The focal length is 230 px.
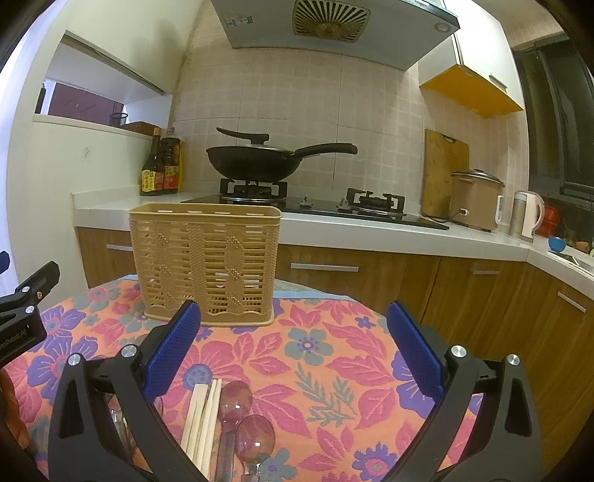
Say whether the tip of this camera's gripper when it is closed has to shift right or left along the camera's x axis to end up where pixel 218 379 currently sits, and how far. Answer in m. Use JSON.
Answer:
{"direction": "left", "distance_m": 0.074}

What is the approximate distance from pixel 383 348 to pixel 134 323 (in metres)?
0.328

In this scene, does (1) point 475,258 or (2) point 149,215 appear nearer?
(2) point 149,215

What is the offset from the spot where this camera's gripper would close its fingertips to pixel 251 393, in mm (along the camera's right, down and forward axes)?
(-43, 107, 48)

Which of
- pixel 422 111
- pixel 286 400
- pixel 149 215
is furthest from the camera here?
pixel 422 111

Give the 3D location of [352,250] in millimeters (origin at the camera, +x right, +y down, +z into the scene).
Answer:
(117, 20, 467)

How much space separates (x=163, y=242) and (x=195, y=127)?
3.042ft

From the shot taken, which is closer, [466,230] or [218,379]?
[218,379]

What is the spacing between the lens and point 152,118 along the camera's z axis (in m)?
0.852

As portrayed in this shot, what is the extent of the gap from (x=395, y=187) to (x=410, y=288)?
0.667 metres

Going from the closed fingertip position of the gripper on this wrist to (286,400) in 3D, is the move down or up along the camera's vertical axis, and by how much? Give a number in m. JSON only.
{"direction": "down", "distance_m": 0.113}

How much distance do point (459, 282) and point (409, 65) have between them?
40.76 inches

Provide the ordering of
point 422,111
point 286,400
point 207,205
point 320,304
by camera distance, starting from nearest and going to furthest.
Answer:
1. point 286,400
2. point 207,205
3. point 320,304
4. point 422,111

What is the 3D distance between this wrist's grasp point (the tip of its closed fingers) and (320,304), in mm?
231

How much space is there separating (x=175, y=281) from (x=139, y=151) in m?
0.777

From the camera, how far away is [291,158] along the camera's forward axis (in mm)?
626

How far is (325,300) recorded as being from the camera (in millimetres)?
362

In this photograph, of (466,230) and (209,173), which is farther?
(209,173)

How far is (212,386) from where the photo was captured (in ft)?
0.553

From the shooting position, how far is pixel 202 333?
0.250m

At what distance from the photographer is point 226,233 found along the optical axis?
23.9cm

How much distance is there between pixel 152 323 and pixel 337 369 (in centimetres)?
23.8

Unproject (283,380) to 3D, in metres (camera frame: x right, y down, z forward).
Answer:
(-0.012, 0.141, 0.200)

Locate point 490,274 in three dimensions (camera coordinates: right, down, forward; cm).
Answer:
(60.1, 10.4, 50.7)

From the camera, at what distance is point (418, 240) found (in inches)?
17.85

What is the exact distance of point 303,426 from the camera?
148 mm

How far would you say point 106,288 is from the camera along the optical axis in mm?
284
